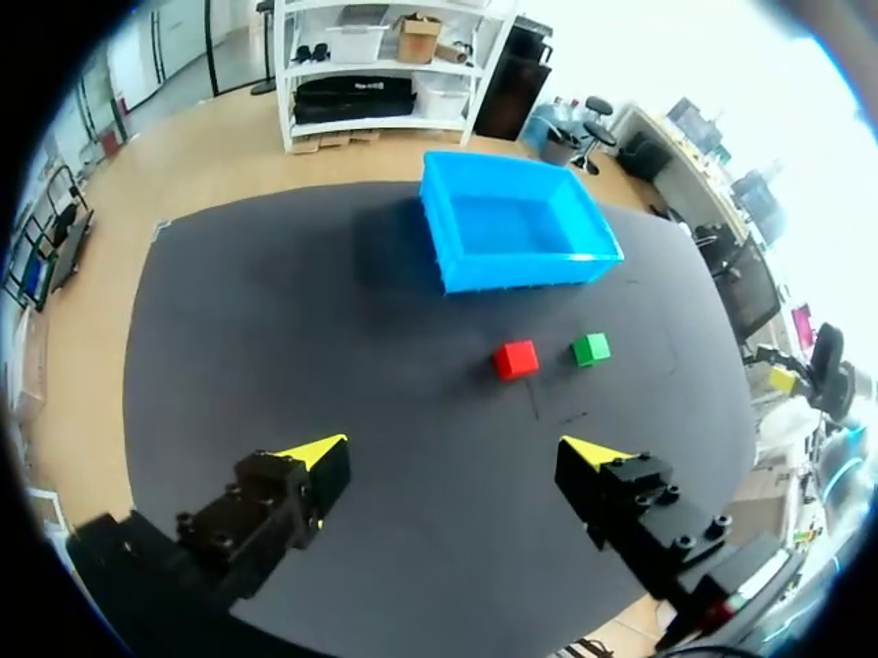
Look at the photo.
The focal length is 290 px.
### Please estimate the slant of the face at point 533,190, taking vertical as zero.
About 5 deg.

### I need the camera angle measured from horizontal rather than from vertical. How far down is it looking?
About 65 deg.

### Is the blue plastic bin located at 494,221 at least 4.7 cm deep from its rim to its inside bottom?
Yes.

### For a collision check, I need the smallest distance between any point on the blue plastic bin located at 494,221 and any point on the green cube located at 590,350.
About 7.0 cm.

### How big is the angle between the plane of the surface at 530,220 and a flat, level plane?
About 2 deg.

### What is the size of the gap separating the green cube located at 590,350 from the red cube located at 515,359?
About 7.0 cm.

